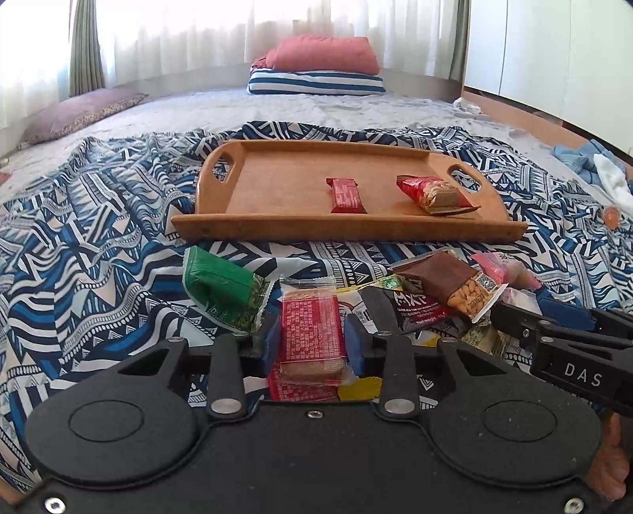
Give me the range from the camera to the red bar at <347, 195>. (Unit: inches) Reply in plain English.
The red bar at <347, 195> lies at roughly 11.6 inches from the camera.
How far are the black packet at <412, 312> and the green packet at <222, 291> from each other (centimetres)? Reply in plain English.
The green packet at <222, 291> lies at a distance from the black packet at <412, 312> of about 11.4 centimetres.
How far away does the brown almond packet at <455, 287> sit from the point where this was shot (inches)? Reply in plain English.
Seen from the camera, the brown almond packet at <455, 287> lies at a depth of 6.8 inches.
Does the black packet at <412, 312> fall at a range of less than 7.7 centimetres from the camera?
Nope.
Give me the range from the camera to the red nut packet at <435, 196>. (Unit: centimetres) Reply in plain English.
The depth of the red nut packet at <435, 196> is 27.6 centimetres.
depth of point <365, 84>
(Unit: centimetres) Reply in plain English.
Relative to the camera, point <365, 84> sits at a depth of 120.6 centimetres.
